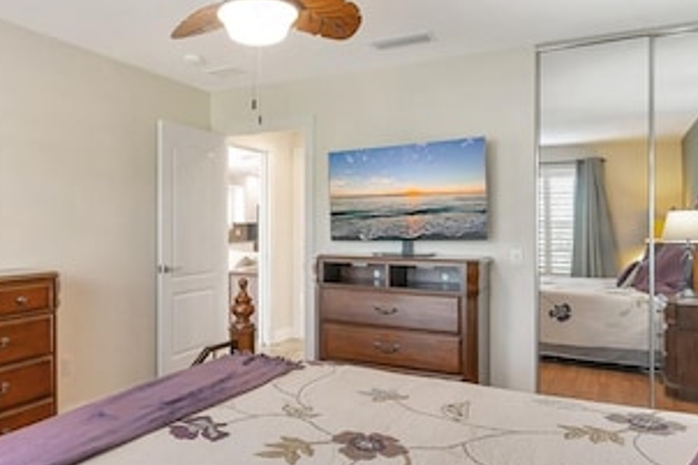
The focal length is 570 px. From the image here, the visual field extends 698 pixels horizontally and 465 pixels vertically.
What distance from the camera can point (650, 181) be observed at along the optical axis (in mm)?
3954

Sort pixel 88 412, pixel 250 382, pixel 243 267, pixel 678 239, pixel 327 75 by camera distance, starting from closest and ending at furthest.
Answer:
pixel 88 412
pixel 250 382
pixel 678 239
pixel 327 75
pixel 243 267

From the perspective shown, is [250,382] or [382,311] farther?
[382,311]

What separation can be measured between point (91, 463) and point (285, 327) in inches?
207

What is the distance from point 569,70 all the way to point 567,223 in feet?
3.38

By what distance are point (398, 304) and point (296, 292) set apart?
10.0 feet

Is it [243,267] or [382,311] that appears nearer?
[382,311]

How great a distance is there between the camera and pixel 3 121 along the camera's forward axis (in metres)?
3.16

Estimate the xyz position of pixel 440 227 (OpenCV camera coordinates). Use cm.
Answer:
(62, -3, 433)

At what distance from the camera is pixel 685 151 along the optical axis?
3940 mm

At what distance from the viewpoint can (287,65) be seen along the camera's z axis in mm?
4353

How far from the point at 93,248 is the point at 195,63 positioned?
5.11ft

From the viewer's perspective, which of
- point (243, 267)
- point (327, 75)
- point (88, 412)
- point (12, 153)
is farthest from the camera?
point (243, 267)

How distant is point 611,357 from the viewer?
13.5 ft

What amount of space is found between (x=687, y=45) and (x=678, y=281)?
1464 mm

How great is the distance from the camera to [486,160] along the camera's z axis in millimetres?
4242

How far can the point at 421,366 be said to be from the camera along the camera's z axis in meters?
3.97

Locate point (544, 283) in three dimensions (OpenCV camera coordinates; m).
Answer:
(1.28, 0.35, 4.16)

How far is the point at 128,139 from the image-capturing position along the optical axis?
412 centimetres

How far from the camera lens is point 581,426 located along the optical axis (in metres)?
1.83

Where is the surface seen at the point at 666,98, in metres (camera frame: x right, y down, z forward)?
(1.94, -0.84, 3.96)

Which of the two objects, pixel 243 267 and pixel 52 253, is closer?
pixel 52 253

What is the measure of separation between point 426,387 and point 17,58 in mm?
3037
